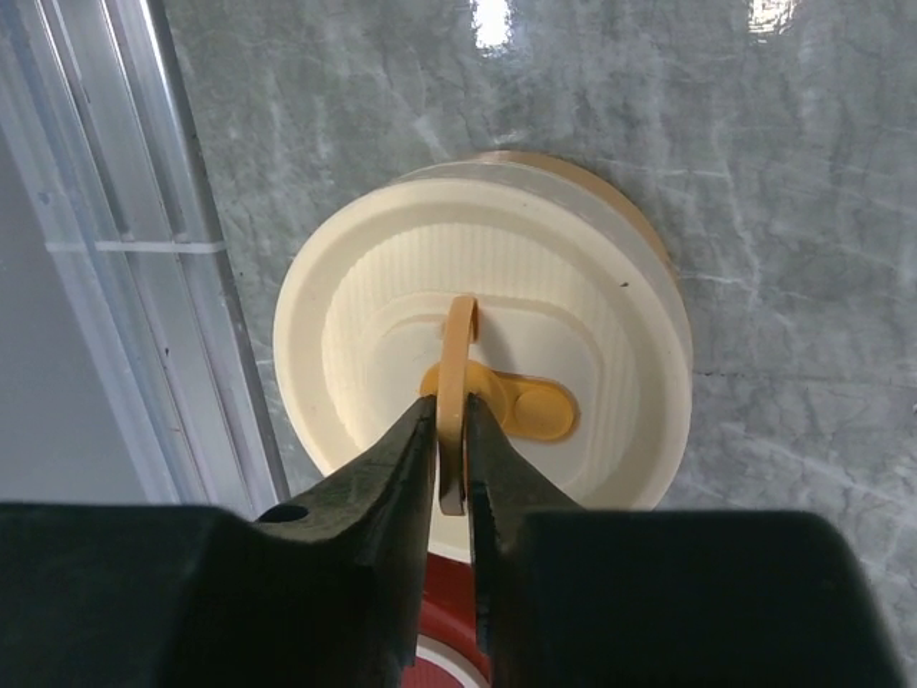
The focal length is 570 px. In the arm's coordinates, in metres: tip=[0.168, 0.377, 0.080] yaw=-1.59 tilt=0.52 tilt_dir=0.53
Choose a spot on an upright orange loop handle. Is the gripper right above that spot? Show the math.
Upright orange loop handle: at (459, 337)
Going straight down, the gripper lands at: (508, 315)
Gap right in the picture ≈ 0.005 m, ignoring height (the point only appears left of the landing spot because of the viewpoint)
Gap up in the picture ≈ 0.024 m, ignoring height (the point only appears below the landing spot because of the viewpoint)
Picture right, in the arm's axes = (cos(yaw), sin(yaw)) = (cos(-1.59), sin(-1.59)) = (-0.019, -1.000)
Picture up, in the arm's axes = (-sin(yaw), cos(yaw)) = (1.000, -0.019)
Move = gap right * picture right + gap up * picture up = 0.005 * (-0.019, -1.000) + 0.024 * (1.000, -0.019) = (0.024, -0.005) m
Target = tip + move = (0.168, 0.377) + (0.024, -0.005) = (0.192, 0.372) m
Distance to move = sqrt(0.024^2 + (-0.005)^2) = 0.025 m
Lined up (within 0.02 m)? 0.025 >= 0.02, so no
